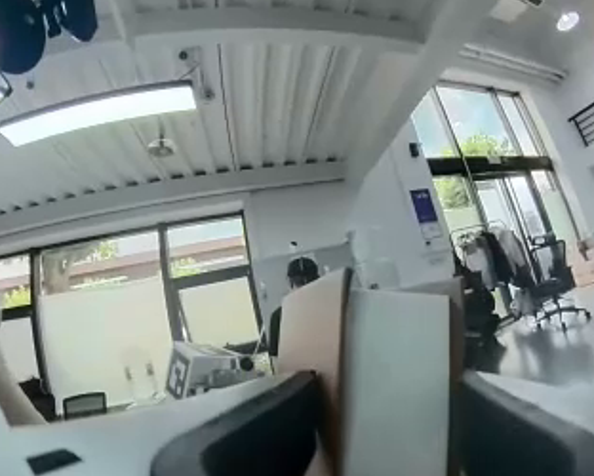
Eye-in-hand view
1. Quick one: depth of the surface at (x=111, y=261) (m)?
~3.22 m.
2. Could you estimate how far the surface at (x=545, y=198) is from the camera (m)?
~4.14 m.
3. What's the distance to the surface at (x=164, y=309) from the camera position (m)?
~3.14 m.
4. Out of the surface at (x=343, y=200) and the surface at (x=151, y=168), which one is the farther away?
The surface at (x=343, y=200).
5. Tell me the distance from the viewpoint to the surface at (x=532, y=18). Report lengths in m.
~3.45 m.
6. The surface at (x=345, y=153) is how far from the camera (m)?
~3.20 m.
